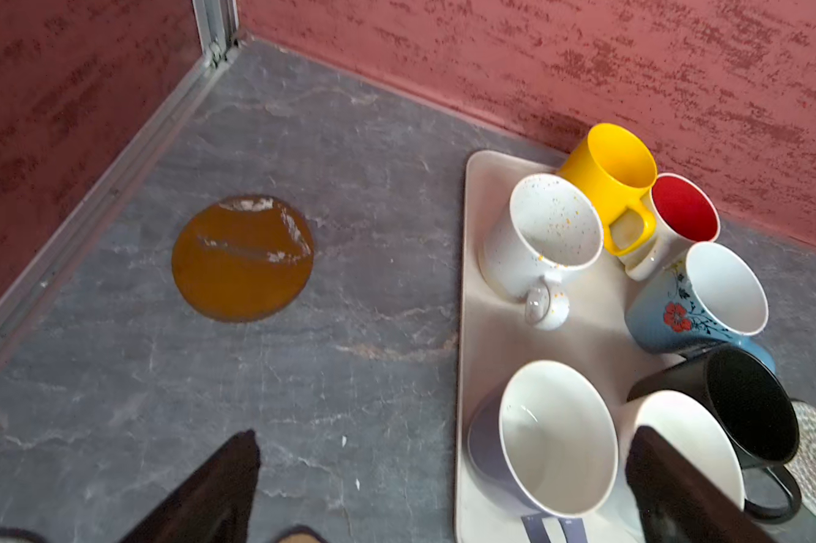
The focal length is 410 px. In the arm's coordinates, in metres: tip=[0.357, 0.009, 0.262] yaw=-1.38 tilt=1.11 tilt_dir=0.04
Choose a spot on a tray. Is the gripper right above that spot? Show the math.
Tray: at (592, 343)
Going straight down, the gripper lands at: (340, 508)
Offset right in the picture ≈ 0.231 m
Offset up in the picture ≈ 0.129 m
Picture right, in the arm's axes = (cos(yaw), sin(yaw)) = (cos(-1.38), sin(-1.38)) = (0.190, -0.982)
Picture up, in the arm's axes = (-sin(yaw), cos(yaw)) = (0.982, 0.190)
Move = offset right · picture right + offset up · picture up = 0.231 · (0.190, -0.982) + 0.129 · (0.982, 0.190) = (0.171, -0.202) m
Target = tip + move = (0.357, 0.009) + (0.171, -0.202) = (0.528, -0.193) m
Length of the move = √(0.171² + (-0.202)²) = 0.265 m
Lined up (within 0.02 m)? 0.265 ≥ 0.02, so no
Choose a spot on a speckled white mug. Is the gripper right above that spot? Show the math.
Speckled white mug: at (523, 256)
Going straight down, the gripper lands at: (340, 508)
Offset right in the picture ≈ 0.119 m
Offset up in the picture ≈ 0.158 m
Picture right, in the arm's axes = (cos(yaw), sin(yaw)) = (cos(-1.38), sin(-1.38)) = (0.190, -0.982)
Picture up, in the arm's axes = (-sin(yaw), cos(yaw)) = (0.982, 0.190)
Move = offset right · picture right + offset up · picture up = 0.119 · (0.190, -0.982) + 0.158 · (0.982, 0.190) = (0.178, -0.087) m
Target = tip + move = (0.357, 0.009) + (0.178, -0.087) = (0.535, -0.078) m
Length of the move = √(0.178² + (-0.087)²) = 0.198 m
Lined up (within 0.02 m)? 0.198 ≥ 0.02, so no
